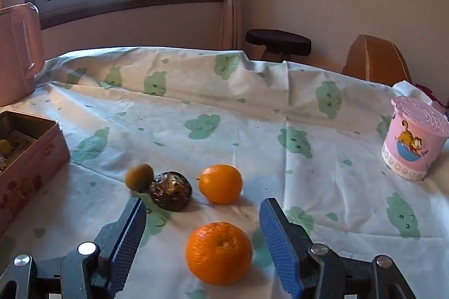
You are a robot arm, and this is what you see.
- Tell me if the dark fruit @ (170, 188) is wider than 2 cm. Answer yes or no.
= yes
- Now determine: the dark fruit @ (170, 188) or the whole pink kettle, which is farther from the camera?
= whole pink kettle
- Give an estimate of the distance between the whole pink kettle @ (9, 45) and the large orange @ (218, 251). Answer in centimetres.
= 53.4
